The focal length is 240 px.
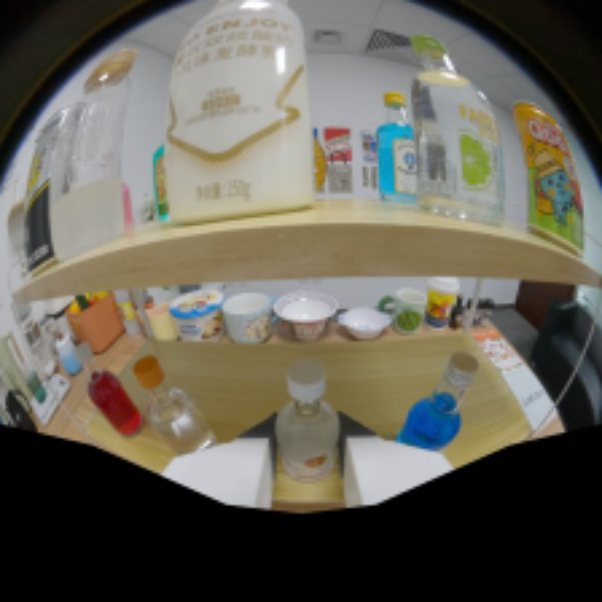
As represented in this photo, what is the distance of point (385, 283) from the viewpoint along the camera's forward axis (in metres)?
1.978

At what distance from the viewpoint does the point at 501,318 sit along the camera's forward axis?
1.842 meters

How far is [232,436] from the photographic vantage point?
0.558ft

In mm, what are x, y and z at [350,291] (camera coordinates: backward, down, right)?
(-2031, -97, 435)

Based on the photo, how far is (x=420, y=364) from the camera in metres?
0.238

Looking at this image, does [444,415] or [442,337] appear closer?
[444,415]

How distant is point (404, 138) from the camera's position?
12.1 cm

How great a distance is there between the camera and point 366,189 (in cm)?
163.9

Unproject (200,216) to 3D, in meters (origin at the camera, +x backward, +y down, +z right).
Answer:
(-0.056, -0.023, -0.027)

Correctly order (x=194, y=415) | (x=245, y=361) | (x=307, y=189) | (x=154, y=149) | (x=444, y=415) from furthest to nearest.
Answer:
(x=154, y=149) > (x=245, y=361) > (x=194, y=415) > (x=444, y=415) > (x=307, y=189)

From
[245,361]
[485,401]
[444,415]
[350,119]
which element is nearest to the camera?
[444,415]

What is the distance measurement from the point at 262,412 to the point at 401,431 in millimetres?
122

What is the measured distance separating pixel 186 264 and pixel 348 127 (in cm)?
196.7

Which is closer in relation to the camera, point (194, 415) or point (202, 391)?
point (194, 415)

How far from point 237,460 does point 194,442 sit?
0.080 metres

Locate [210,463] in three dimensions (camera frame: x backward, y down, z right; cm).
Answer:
(-6.7, 6.0, -3.4)

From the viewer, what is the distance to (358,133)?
1431 mm

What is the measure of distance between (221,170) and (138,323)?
71.8 centimetres

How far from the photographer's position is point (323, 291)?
2036 mm

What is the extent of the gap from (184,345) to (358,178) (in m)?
1.772

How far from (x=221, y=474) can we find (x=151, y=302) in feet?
2.135

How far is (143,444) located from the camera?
147 mm

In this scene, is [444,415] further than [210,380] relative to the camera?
No
